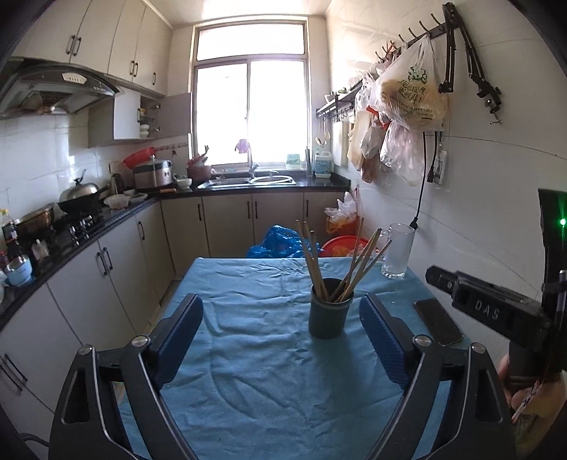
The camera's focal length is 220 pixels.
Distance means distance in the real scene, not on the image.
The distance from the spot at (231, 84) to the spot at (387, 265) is 2.1 m.
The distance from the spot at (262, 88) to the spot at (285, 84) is 0.2 m.
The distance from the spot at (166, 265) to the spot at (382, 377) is 1.7 m.
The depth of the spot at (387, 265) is 0.6 m.
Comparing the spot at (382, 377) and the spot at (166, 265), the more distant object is the spot at (166, 265).
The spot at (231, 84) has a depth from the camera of 1.7 m.
